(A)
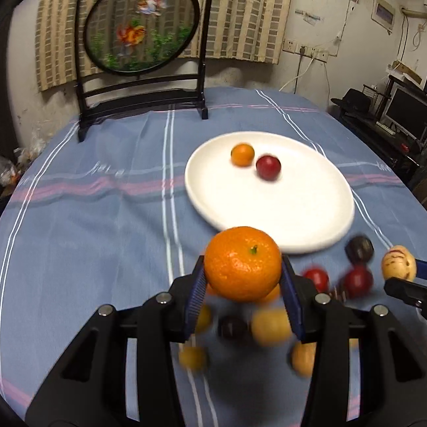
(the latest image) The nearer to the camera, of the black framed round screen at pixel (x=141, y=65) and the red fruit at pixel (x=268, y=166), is the red fruit.
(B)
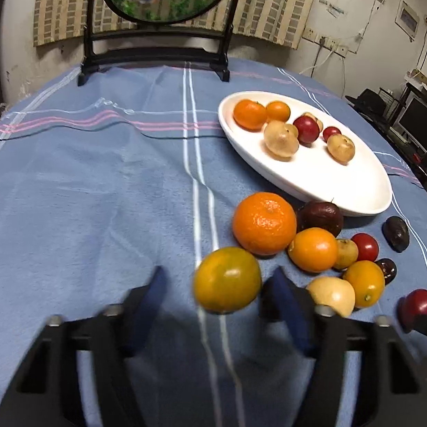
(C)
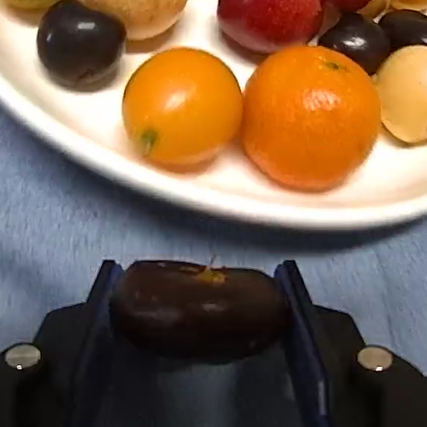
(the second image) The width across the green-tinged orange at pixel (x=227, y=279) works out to 4.0cm.
